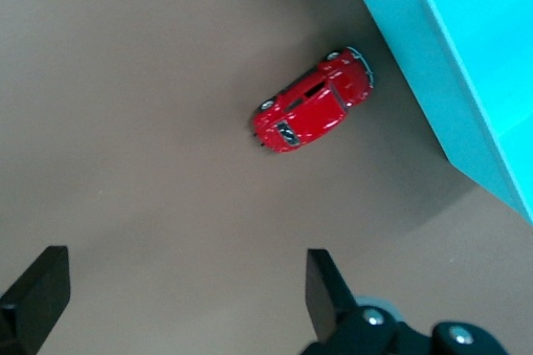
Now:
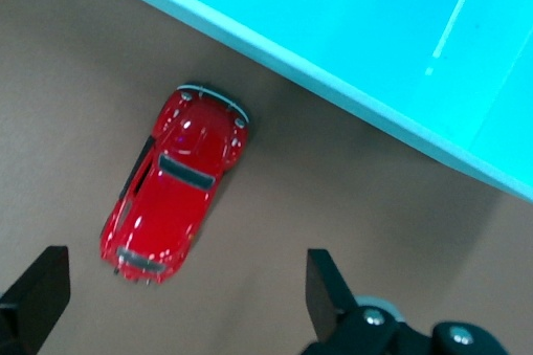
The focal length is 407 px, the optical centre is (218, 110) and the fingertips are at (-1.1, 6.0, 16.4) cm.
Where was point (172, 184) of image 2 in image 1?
[331, 100]
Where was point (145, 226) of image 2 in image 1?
[304, 115]
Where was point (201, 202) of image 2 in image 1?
[338, 117]
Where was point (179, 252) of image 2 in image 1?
[311, 139]
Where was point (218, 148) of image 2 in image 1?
[357, 92]
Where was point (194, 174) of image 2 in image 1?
[342, 101]
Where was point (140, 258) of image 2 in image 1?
[292, 131]
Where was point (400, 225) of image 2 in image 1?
[409, 184]
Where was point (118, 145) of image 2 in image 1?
[294, 61]
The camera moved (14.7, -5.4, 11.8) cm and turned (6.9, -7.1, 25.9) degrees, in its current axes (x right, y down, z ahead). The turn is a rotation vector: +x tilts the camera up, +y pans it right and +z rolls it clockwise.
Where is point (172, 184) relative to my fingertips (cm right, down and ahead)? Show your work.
Match in image 1: (331, 100)
Lens distortion: small
Corrected for the turn = (331, 100) rotated by (-6.9, 7.1, -25.9) degrees = (380, 86)
Parallax in x = 380 - 172 = 208 px
Pixels from centre = 380 - 218 = 162 px
Depth = (focal length · move right - pixels from centre · move ahead) / parallax = (407 · 14.7 - 162 · 11.8) / 208 = (5982.9 - 1911.6) / 208 = 4071.3 / 208 = 19.6 cm
Right of the camera = (x - centre x) · depth / focal length = (172 - 218) · 19.6 / 407 = -2.2 cm
Down from the camera = (y - centre y) · depth / focal length = (184 - 110) · 19.6 / 407 = 3.6 cm
From the fingertips = (right, down, depth) - fingertips = (-2.2, 3.6, 19.6) - (-1.1, 6.0, 16.4) = (-1.1, -2.4, 3.2) cm
Between the fingers? no
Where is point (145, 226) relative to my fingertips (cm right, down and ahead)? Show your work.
Match in image 1: (304, 115)
Lens distortion: small
Corrected for the turn = (304, 115) rotated by (-6.9, 7.1, -25.9) degrees = (361, 112)
Parallax in x = 361 - 145 = 216 px
Pixels from centre = 361 - 218 = 143 px
Depth = (focal length · move right - pixels from centre · move ahead) / parallax = (407 · 14.7 - 143 · 11.8) / 216 = (5982.9 - 1687.4) / 216 = 4295.5 / 216 = 19.9 cm
Right of the camera = (x - centre x) · depth / focal length = (145 - 218) · 19.9 / 407 = -3.6 cm
Down from the camera = (y - centre y) · depth / focal length = (226 - 110) · 19.9 / 407 = 5.7 cm
From the fingertips = (right, down, depth) - fingertips = (-3.6, 5.7, 19.9) - (-1.1, 6.0, 16.4) = (-2.5, -0.3, 3.5) cm
Between the fingers? no
